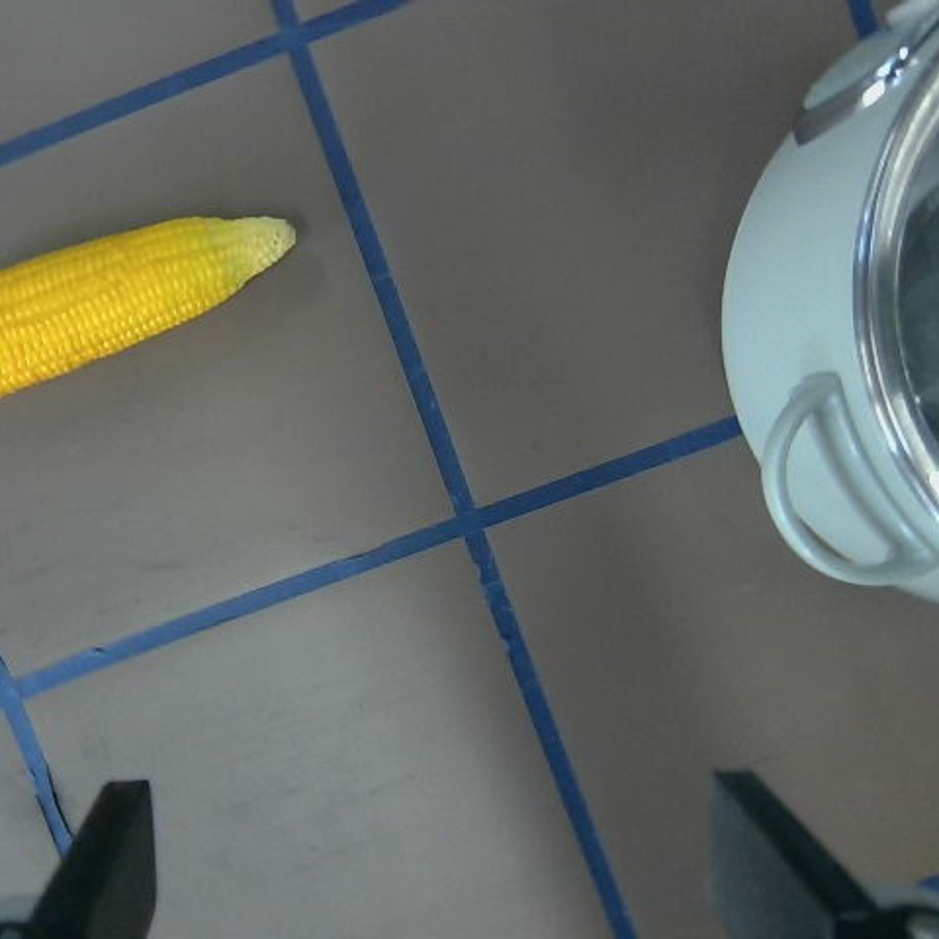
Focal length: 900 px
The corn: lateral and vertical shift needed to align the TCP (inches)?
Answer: left 5.0; up 4.0
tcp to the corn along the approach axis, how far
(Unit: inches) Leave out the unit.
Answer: 9.4
